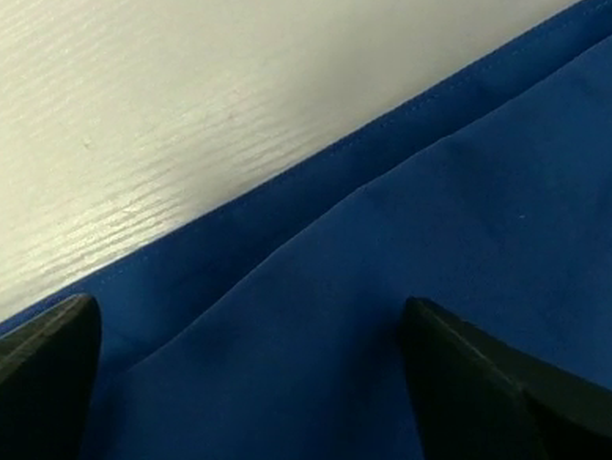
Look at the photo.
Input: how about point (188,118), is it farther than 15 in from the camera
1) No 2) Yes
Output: 1
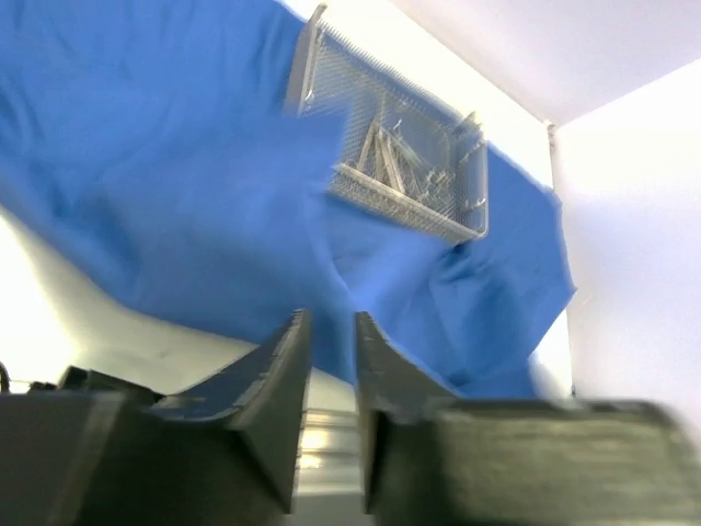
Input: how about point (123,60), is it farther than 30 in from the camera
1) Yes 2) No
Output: 2
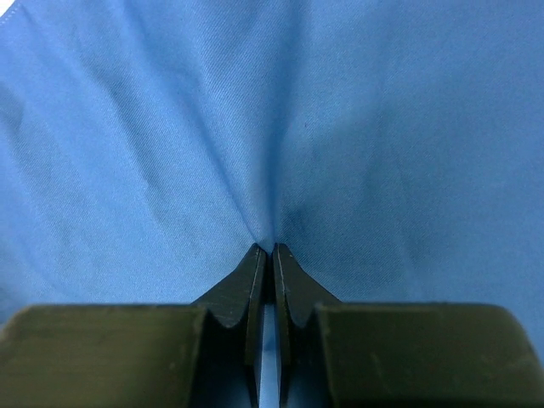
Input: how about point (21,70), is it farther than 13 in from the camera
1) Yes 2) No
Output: 2
